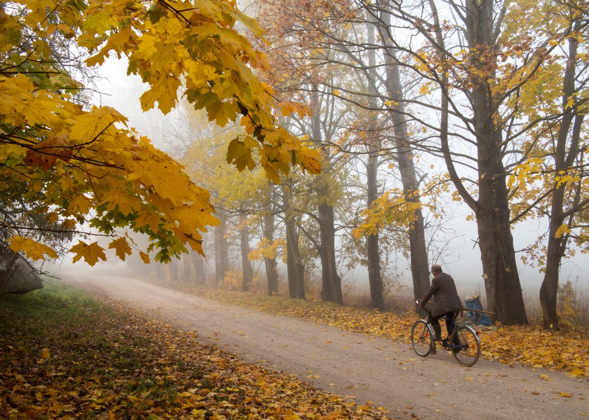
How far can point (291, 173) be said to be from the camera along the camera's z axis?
48.1 feet

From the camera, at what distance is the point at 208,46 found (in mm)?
1521

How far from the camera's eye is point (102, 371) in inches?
217

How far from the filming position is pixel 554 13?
29.2ft

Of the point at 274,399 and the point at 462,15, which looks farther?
the point at 462,15

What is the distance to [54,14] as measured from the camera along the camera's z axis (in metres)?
4.34

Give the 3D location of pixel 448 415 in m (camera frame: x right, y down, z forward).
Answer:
(1.91, 2.55, 4.50)

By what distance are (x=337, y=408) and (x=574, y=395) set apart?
3341 millimetres

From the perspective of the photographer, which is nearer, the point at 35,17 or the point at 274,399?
the point at 35,17

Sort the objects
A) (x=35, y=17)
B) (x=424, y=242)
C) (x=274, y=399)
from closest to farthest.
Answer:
1. (x=35, y=17)
2. (x=274, y=399)
3. (x=424, y=242)

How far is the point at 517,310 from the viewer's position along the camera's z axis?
32.4 ft

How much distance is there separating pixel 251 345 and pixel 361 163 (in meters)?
11.8

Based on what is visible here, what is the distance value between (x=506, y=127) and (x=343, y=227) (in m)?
7.82

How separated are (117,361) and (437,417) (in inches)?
195

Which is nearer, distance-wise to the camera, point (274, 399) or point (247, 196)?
point (274, 399)

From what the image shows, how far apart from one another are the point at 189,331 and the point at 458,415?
713 cm

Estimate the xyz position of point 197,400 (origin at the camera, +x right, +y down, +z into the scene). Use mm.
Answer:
(-1214, 2370, 4527)

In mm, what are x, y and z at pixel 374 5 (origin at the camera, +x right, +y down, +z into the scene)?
(1830, -4702, 8336)

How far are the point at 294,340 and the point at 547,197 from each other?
1110cm

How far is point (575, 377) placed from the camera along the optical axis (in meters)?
5.78

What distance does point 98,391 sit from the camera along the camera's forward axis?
4520mm

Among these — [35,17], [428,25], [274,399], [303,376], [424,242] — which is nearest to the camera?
[35,17]

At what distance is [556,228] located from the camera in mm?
9695
